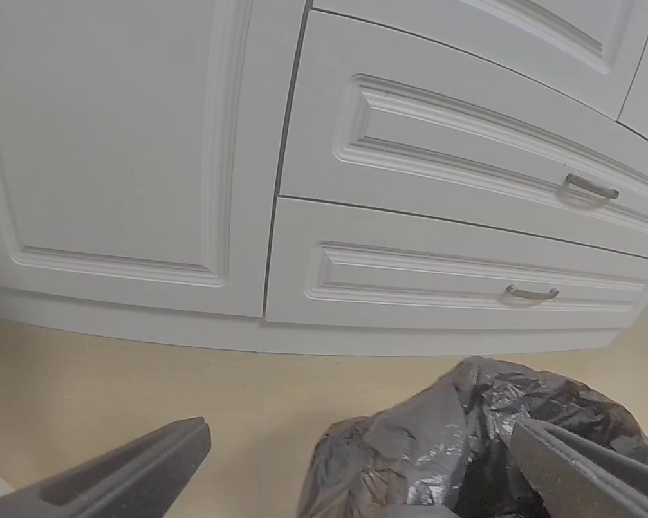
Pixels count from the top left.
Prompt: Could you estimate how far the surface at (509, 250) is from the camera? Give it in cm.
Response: 41.6 centimetres

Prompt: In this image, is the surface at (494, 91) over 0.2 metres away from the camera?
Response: Yes

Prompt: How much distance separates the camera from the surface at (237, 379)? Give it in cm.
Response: 45.3 centimetres

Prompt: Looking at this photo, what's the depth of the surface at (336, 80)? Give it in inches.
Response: 11.3 inches

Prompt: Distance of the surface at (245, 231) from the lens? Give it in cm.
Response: 37.1 centimetres

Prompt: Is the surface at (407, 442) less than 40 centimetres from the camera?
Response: Yes

